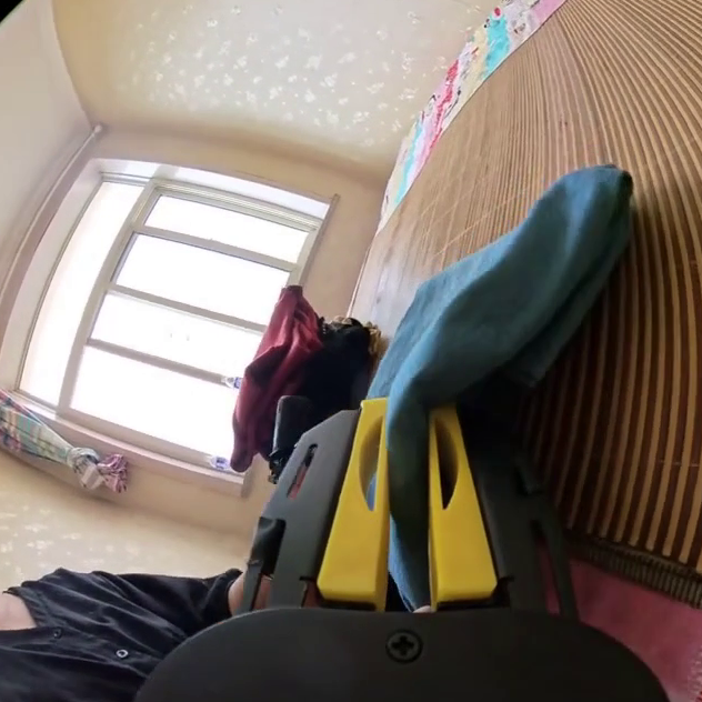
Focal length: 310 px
Compute the depth of pixel x=190, y=168 in camera coordinates.
1906 mm.

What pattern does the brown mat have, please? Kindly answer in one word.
Striped

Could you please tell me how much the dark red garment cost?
I'm sorry, but the price of the garment can't be told from a photo.

Distance of the dark red garment at x=276, y=373 from the lens?
568 mm.

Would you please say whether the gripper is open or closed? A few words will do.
Closed on the blue cloth

Find the distance between pixel x=310, y=521 and the camera.
69 mm.

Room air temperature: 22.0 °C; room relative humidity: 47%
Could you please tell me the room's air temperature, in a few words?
It is 22.0 °C

